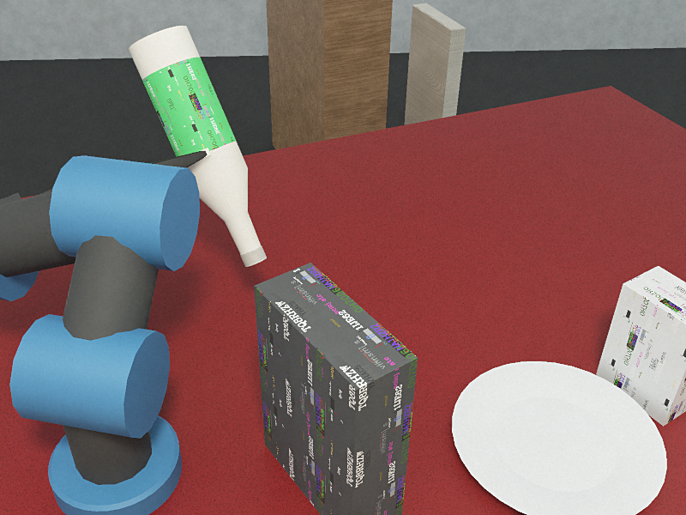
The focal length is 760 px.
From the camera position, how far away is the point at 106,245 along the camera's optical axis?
71.9 centimetres

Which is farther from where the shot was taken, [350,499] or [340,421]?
[350,499]

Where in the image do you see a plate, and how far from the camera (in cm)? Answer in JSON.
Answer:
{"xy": [558, 441], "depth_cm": 86.9}

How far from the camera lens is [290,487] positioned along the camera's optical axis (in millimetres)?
819

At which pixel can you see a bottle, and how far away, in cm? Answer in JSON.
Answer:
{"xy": [198, 129], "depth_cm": 90.9}

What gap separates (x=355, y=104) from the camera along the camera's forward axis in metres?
2.533

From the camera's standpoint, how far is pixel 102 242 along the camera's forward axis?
720mm

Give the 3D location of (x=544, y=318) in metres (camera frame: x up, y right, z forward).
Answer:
(-0.085, 0.278, 1.048)

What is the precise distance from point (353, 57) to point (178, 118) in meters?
1.614

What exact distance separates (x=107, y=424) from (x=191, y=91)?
41.1cm

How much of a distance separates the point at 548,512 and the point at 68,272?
2.435 ft

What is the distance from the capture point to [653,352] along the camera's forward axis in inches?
34.23

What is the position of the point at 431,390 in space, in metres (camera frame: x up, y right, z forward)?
(-0.165, 0.110, 0.936)

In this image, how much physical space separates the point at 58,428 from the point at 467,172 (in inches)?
32.28

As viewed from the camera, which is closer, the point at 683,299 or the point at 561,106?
the point at 683,299

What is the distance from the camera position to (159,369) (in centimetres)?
75.3

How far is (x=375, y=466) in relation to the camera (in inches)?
27.53

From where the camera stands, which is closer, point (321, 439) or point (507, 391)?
point (321, 439)

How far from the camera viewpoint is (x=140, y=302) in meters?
0.731

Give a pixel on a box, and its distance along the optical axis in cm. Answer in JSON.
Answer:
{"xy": [333, 395], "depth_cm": 65.9}
